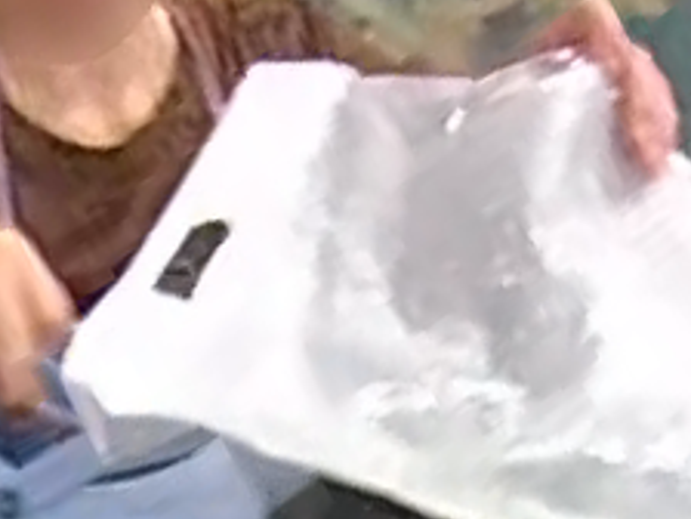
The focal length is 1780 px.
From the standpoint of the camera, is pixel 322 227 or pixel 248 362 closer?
pixel 248 362

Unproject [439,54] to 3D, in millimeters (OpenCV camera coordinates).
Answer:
(85, -185, 1600)

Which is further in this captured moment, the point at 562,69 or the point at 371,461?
the point at 562,69

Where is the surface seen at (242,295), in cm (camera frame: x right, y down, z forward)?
(-4.5, 1.6, 79.2)

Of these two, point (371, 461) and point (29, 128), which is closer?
point (371, 461)

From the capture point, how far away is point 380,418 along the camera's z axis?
2.314 ft

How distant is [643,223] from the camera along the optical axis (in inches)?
33.39

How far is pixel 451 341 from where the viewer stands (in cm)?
76.4

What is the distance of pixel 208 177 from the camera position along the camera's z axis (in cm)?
87.1

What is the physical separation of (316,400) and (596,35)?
24.9 cm

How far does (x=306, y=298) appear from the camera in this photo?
0.793m

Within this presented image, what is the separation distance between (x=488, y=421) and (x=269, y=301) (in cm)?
13.6

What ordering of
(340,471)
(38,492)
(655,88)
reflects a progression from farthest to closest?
(655,88) → (38,492) → (340,471)

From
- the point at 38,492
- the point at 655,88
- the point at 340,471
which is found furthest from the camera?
the point at 655,88

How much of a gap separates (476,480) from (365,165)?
0.214 m

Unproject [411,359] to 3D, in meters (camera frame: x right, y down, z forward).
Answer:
(0.028, 0.043, 0.756)

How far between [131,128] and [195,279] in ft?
1.119

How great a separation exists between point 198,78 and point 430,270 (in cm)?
40.1

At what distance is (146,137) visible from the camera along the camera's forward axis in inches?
44.31

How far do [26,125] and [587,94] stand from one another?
414 mm

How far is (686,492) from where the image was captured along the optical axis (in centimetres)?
68.7

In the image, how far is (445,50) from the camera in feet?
5.255

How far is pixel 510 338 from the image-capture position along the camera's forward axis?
0.753 metres
